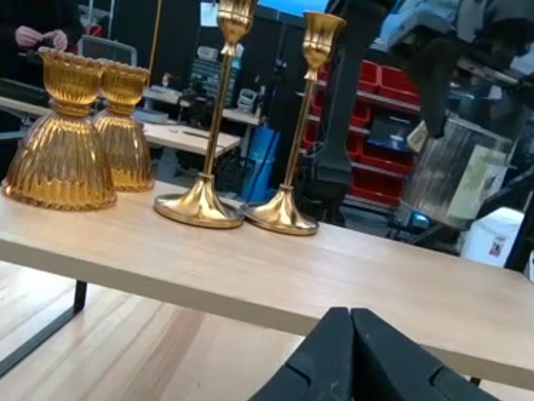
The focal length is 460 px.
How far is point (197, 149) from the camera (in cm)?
204.3
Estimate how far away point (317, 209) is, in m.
0.74
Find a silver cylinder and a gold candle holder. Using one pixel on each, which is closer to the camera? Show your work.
Silver cylinder: pixel (463, 161), depth ≈ 43.7 cm
Gold candle holder: pixel (274, 214), depth ≈ 36.7 cm
Compare the depths: 36.7 < 43.7
Answer: gold candle holder
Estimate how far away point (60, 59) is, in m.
0.28
